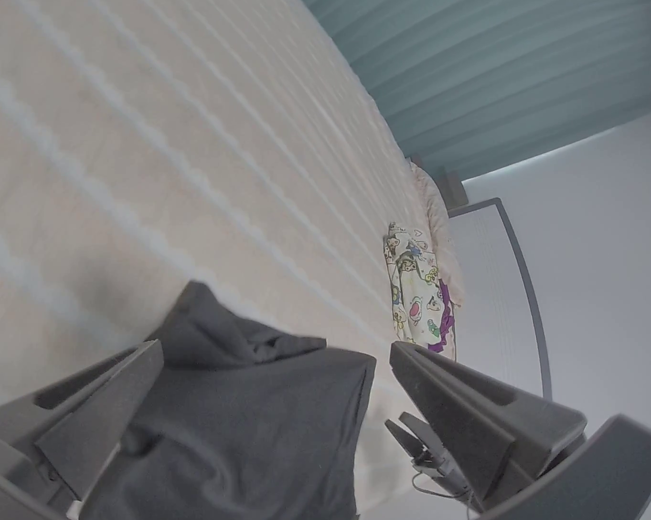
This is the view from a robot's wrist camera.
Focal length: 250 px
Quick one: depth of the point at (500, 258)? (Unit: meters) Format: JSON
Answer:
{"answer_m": 1.349}
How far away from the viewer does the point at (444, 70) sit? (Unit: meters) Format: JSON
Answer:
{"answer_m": 1.138}
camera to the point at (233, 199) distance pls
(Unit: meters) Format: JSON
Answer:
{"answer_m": 0.240}
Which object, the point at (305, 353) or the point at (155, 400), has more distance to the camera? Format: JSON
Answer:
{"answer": "point at (305, 353)"}
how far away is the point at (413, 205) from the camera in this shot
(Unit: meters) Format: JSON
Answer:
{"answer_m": 1.056}
